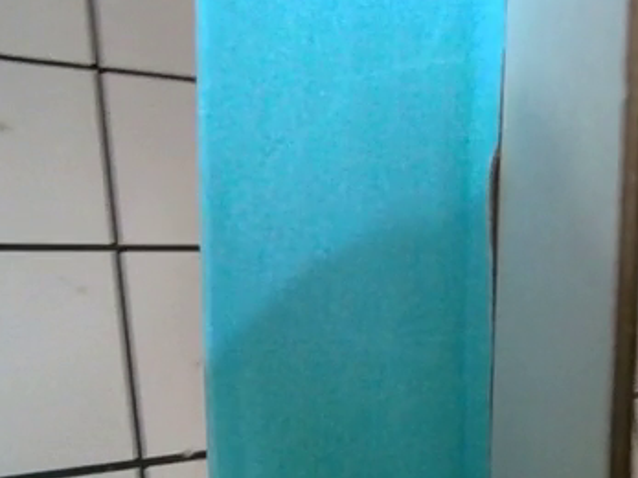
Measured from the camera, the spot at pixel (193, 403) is 32.3 centimetres away.
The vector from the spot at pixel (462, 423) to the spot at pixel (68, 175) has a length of 31.8 centimetres.
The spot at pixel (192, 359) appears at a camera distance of 33.2 centimetres.
